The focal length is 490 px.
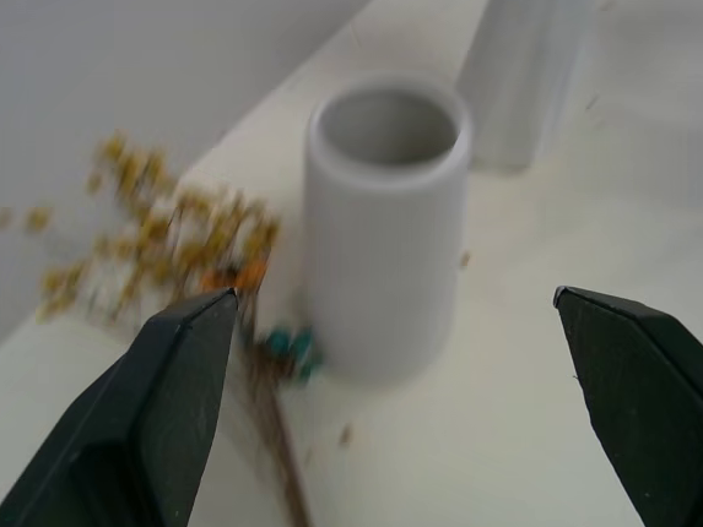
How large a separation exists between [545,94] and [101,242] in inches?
11.43

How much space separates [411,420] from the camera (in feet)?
0.798

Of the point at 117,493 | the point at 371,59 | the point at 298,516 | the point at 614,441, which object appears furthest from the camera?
the point at 371,59

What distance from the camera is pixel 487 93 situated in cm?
29.0

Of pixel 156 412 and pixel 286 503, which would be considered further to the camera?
pixel 286 503

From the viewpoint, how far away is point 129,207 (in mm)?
325

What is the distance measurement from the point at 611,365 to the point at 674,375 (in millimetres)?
17

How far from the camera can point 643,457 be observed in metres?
0.075

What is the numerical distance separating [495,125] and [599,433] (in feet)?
0.811

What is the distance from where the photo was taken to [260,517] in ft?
0.712

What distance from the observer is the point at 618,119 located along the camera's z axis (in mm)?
372

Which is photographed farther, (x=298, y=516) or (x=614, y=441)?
(x=298, y=516)

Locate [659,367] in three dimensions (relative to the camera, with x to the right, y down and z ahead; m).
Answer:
(0.046, 0.015, 0.070)

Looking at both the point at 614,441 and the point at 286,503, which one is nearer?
the point at 614,441

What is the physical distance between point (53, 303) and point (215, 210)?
11.2cm

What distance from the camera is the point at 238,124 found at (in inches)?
14.87

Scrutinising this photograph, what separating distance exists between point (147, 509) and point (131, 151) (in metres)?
0.342

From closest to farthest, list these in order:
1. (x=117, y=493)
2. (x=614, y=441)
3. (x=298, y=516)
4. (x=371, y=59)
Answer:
(x=117, y=493)
(x=614, y=441)
(x=298, y=516)
(x=371, y=59)

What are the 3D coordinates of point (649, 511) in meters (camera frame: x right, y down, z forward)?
(0.046, 0.039, 0.073)

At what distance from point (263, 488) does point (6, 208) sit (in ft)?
0.850

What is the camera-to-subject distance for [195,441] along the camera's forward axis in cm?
7.7

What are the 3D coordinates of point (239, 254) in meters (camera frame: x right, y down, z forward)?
(-0.069, -0.006, 0.298)

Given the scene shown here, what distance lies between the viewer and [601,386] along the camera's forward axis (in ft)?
0.287
